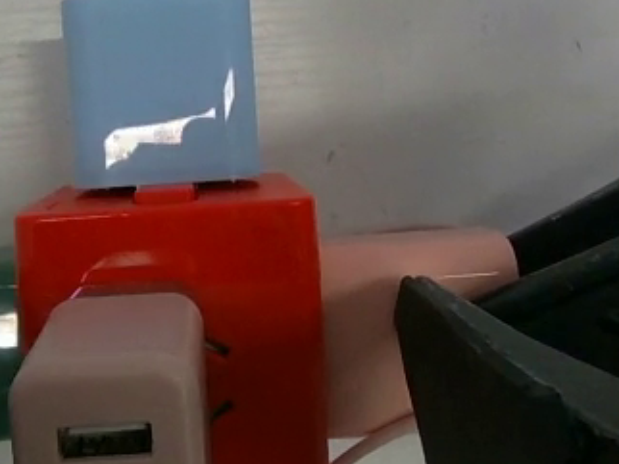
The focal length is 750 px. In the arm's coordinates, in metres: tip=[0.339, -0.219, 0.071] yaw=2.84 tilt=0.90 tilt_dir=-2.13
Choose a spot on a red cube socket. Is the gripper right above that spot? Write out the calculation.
Red cube socket: pixel (233, 247)
Going straight down, the gripper lands at: (184, 291)
Gap right in the picture: about 0.006 m
Gap up in the picture: about 0.009 m
Picture right, in the arm's axes = (cos(yaw), sin(yaw)) = (cos(2.84), sin(2.84)) = (-0.955, 0.297)
Picture up, in the arm's axes = (-sin(yaw), cos(yaw)) = (-0.297, -0.955)
Move = gap right * picture right + gap up * picture up = 0.006 * (-0.955, 0.297) + 0.009 * (-0.297, -0.955) = (-0.008, -0.007) m
New position = tip + move = (0.339, -0.219) + (-0.008, -0.007) = (0.331, -0.226) m
Length of the move = sqrt((-0.008)^2 + (-0.007)^2) = 0.011 m
Lined up (within 0.02 m)? 0.011 < 0.02, so yes
